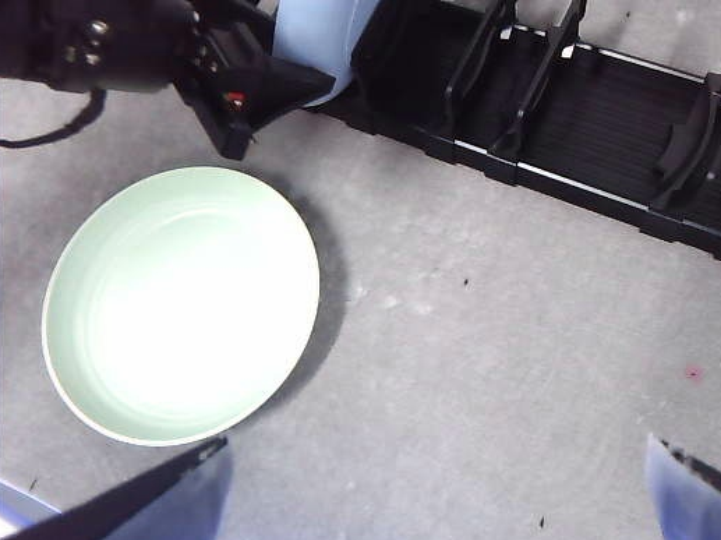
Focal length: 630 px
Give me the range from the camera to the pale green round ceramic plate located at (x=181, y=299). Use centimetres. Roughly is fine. That's 46 cm.
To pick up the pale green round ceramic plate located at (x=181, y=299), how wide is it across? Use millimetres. Somewhere near 202 mm.
